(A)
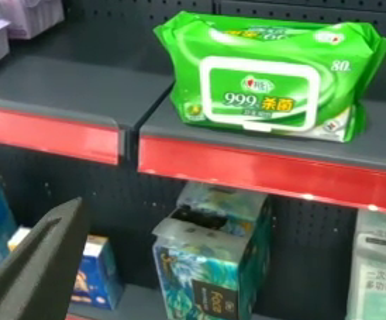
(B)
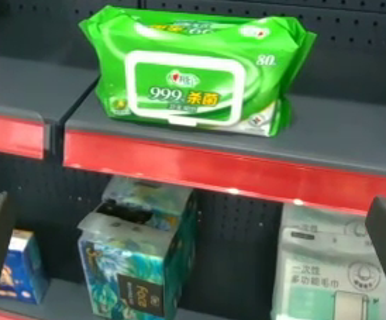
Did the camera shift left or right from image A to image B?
right
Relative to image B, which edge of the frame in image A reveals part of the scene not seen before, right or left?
left
